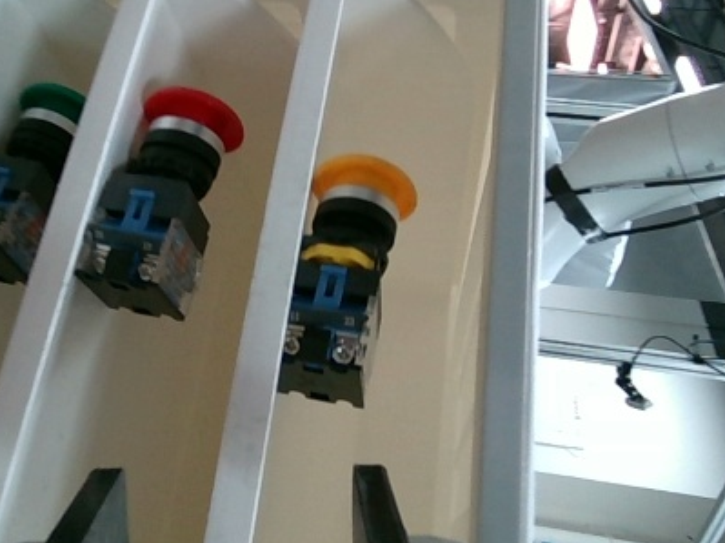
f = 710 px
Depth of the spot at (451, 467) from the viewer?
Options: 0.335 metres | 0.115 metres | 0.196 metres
0.196 metres
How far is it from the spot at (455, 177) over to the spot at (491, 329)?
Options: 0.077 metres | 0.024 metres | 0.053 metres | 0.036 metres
0.077 metres
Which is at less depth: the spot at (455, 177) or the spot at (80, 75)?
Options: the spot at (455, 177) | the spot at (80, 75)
the spot at (455, 177)
